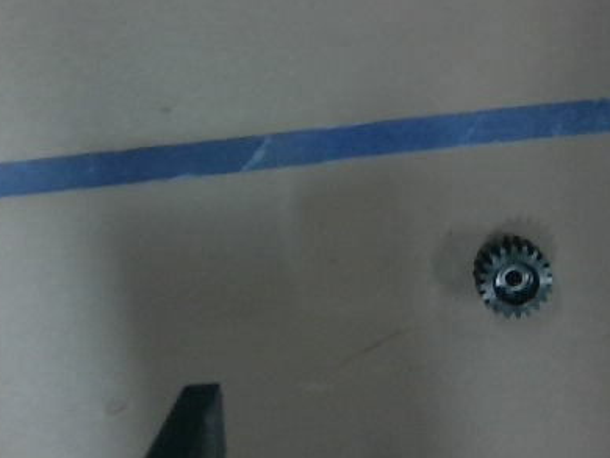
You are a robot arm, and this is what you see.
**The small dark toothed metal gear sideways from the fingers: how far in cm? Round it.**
Right 3 cm

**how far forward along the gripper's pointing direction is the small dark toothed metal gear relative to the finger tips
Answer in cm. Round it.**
Around 6 cm

